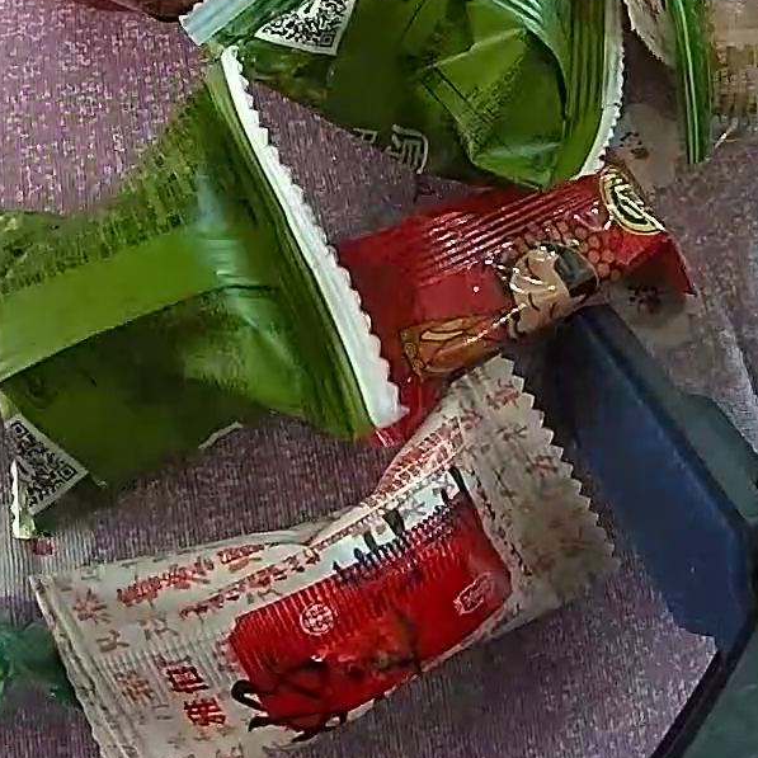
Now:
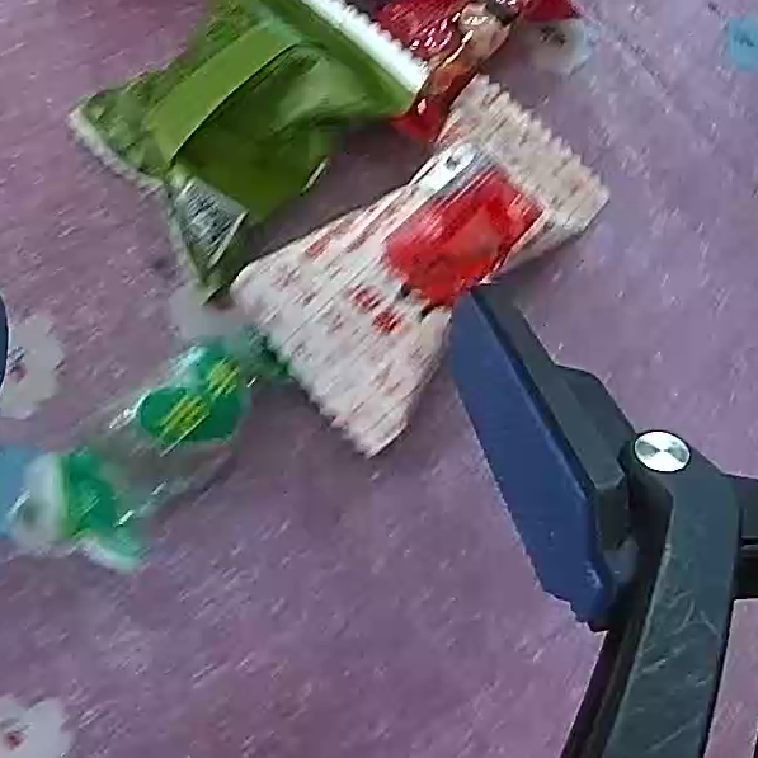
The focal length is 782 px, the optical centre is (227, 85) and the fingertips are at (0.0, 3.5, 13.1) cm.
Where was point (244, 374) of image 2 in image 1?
[10, 677]
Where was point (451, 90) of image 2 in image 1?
[456, 371]
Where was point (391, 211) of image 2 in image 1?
[265, 580]
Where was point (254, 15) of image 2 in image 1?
[188, 206]
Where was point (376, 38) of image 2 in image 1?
[346, 307]
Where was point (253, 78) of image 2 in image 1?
[138, 320]
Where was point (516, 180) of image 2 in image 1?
[493, 529]
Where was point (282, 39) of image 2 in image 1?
[206, 269]
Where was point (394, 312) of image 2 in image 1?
[218, 706]
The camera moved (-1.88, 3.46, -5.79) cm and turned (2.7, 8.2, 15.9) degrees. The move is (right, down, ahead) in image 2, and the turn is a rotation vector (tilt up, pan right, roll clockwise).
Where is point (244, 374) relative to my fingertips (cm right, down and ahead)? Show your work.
Match in image 1: (10, 677)
Lens distortion: too large to triangulate
Depth by eye ≈ 12.3 cm
Right of the camera ≈ 0.3 cm
Down from the camera ≈ 4.8 cm
From the fingertips = (right, down, depth) - fingertips = (0.3, 4.8, 12.3) - (0.0, 3.5, 13.1) = (0.3, 1.3, -0.8) cm
If I closed now, would that point be between the fingertips? maybe
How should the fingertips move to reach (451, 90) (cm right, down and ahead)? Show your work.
Match in image 1: (456, 371)
Lens distortion: noticeable, but triangulation still works here
Without the rotation = (456, 371) rotated by (-2.7, -8.2, -15.9) degrees = (415, 344)
Shift in y = 344 - 90 = 254 px
Pixels from centre = 344 - 85 = 259 px
Depth = (focal length × move down - pixels from centre × move ahead) / shift = (782 × 3.46 - 259 × (-5.79)) / 254 = (2705.72 - (-1499.61)) / 254 = 4205.33 / 254 = 16.6 cm
Right of the camera = (x - centre x) × depth / focal length = (451 - 227) × 16.6 / 782 = 4.8 cm
Down from the camera = (y - centre y) × depth / focal length = (90 - 85) × 16.6 / 782 = 0.1 cm
From the fingertips = (right, down, depth) - fingertips = (4.8, 0.1, 16.6) - (0.0, 3.5, 13.1) = (4.8, -3.4, 3.5) cm
If I closed now, would that point be between the fingertips? no
